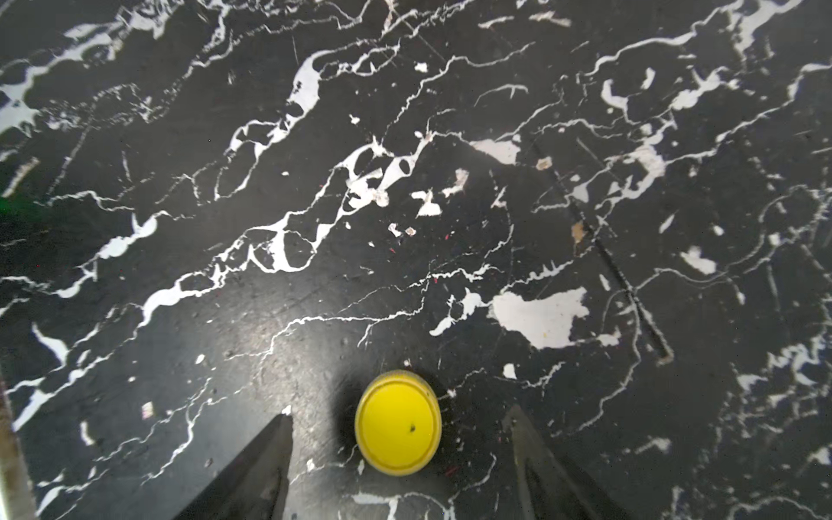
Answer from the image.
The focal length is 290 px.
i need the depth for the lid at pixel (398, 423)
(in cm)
about 10.9 cm
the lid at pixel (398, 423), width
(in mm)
about 33 mm
